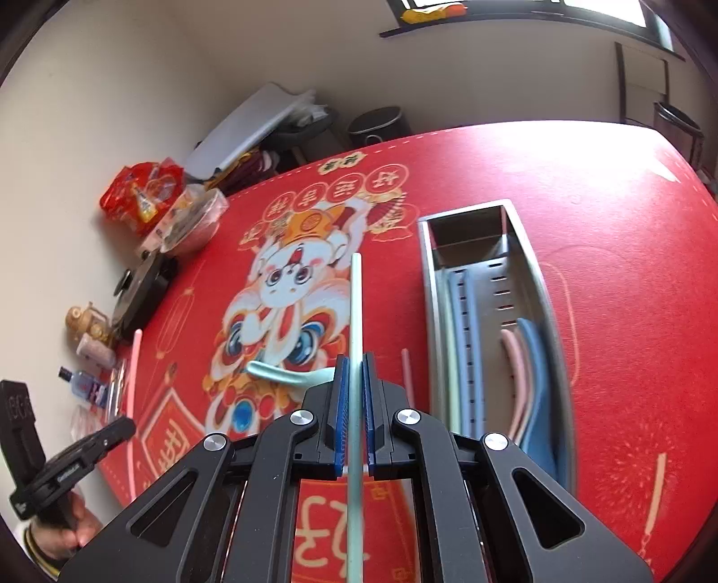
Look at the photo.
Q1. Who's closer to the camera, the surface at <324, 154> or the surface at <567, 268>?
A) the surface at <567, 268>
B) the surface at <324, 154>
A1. A) the surface at <567, 268>

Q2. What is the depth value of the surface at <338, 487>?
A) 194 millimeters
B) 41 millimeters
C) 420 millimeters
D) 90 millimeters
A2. A) 194 millimeters

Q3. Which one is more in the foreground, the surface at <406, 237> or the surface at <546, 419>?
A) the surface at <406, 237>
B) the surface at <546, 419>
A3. B) the surface at <546, 419>

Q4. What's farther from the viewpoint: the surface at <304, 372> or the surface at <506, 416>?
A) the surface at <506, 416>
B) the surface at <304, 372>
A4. B) the surface at <304, 372>

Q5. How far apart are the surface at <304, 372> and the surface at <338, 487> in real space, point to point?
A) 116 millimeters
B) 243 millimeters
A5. A) 116 millimeters

